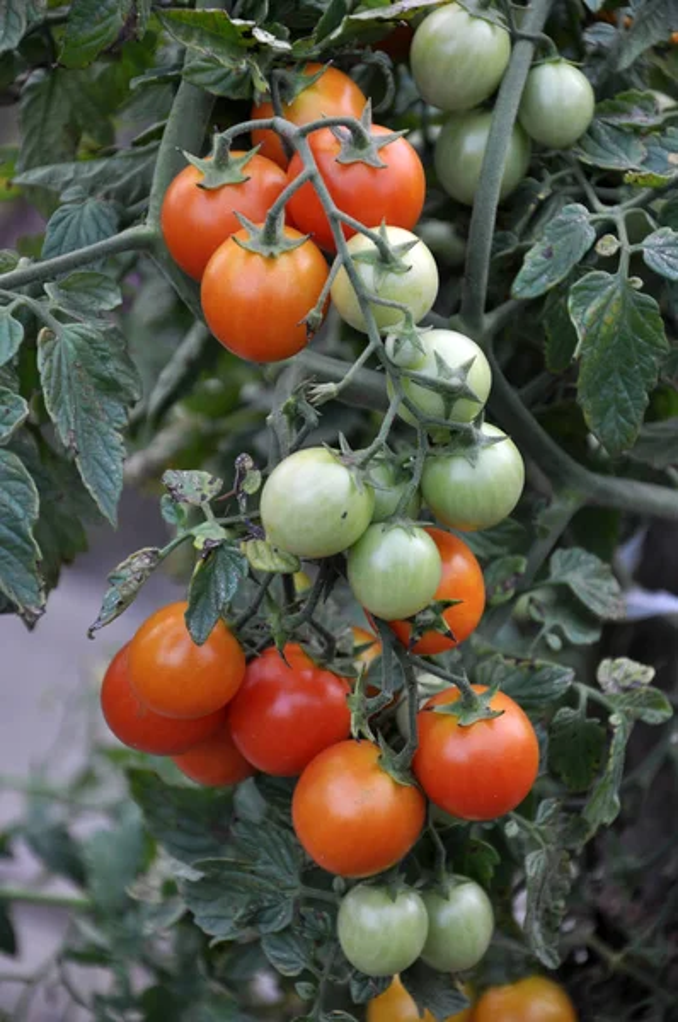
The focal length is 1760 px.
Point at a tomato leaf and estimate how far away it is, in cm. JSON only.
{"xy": [615, 355], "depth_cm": 44.8}
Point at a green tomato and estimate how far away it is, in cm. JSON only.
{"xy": [314, 505], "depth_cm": 38.0}
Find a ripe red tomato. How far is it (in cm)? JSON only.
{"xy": [358, 188], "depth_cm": 41.8}
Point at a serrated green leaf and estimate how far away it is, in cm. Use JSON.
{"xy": [89, 402], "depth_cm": 43.4}
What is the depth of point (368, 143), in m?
0.415
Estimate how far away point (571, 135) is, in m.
0.473
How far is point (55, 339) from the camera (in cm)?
43.5
